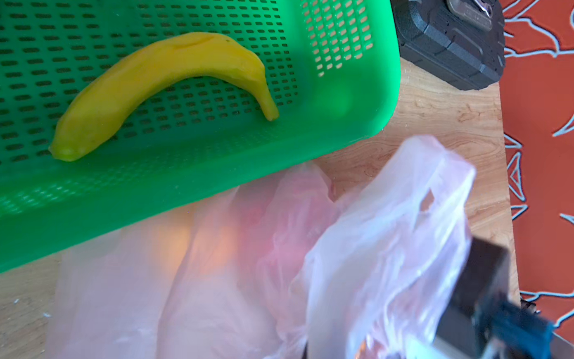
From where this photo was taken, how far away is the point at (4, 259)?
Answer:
11.8 cm
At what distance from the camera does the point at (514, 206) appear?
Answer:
60.2 cm
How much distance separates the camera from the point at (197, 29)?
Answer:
24.5 cm
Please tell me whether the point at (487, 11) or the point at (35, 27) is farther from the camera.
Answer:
The point at (487, 11)
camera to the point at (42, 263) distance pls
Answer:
20.3 cm
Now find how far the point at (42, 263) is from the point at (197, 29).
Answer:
19.1 cm
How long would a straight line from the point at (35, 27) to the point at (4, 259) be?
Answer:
15.4 cm
